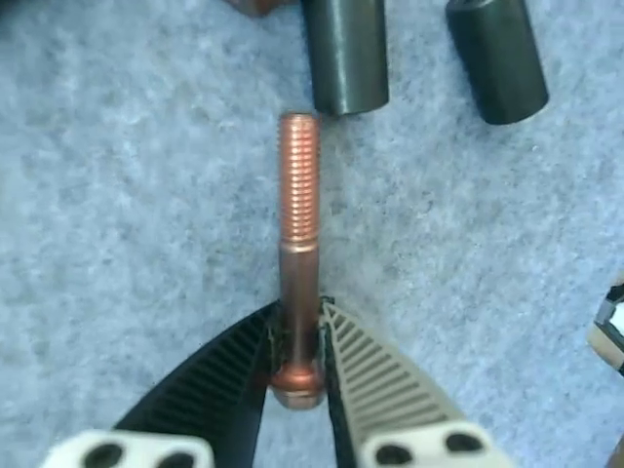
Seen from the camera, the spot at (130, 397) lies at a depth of 12.8 centimeters.
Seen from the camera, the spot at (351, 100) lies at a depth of 9.8 centimeters.
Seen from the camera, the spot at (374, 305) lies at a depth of 14.4 centimeters.
